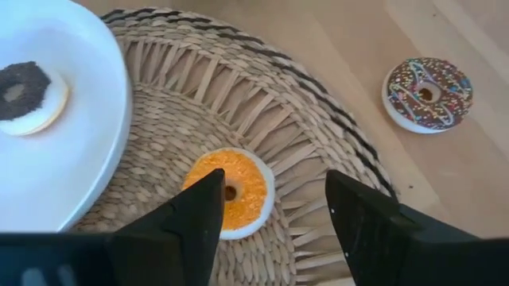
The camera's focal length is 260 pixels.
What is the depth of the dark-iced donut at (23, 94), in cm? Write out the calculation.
Actual size ≈ 4.6 cm
Edges: (34, 62), (34, 132)
Apparent size = 132 - 62 = 70 px
Distance from the camera = focal length · actual size / apparent size = 260 · 4.6 / 70 = 17.1 cm
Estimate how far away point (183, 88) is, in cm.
18.2
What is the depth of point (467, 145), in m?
0.156
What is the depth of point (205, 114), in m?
0.174
